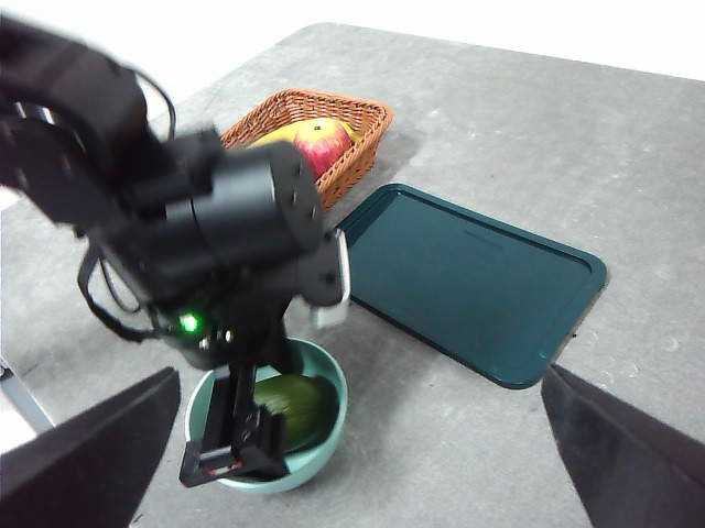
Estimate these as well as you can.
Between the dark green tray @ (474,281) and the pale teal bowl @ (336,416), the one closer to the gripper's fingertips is the pale teal bowl.
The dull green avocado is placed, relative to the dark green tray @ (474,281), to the left in this shot.
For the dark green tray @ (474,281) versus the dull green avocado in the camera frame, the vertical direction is up.
